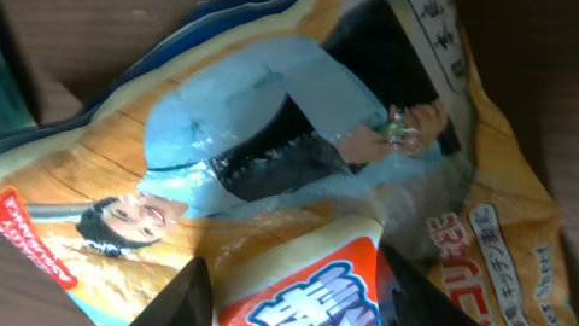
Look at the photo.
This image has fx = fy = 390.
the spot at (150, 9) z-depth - 10.5 cm.
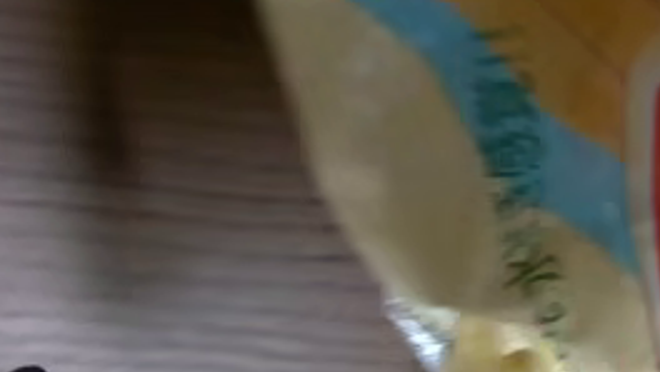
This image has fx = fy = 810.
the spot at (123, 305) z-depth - 14.4 cm.
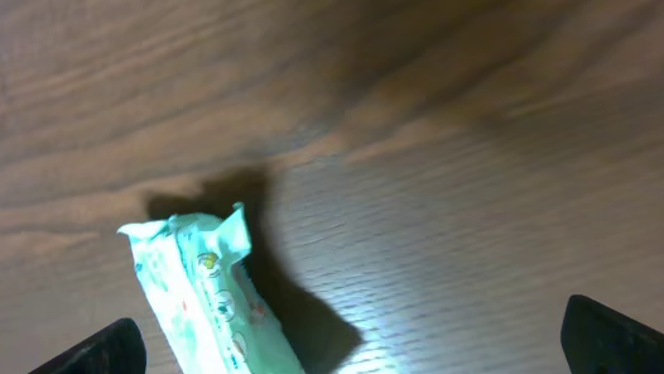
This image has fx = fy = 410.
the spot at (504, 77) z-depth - 18.0 cm.
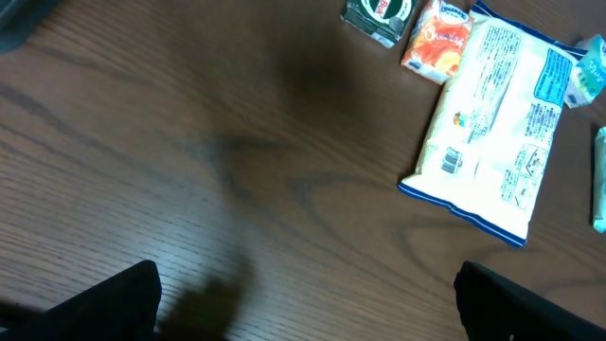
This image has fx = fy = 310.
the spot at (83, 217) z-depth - 24.2 cm.
